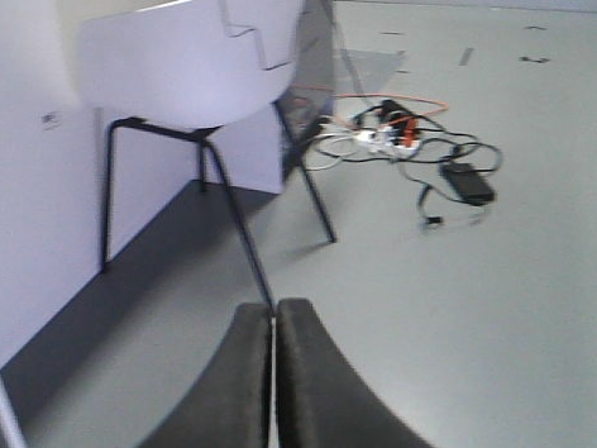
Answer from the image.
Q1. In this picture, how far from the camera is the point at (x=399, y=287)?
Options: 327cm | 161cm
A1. 161cm

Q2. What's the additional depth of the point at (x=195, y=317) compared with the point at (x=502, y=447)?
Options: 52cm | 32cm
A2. 32cm

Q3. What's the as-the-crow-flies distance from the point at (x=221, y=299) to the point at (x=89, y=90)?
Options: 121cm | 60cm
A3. 60cm

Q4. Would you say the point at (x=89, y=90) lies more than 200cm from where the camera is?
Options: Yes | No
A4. No

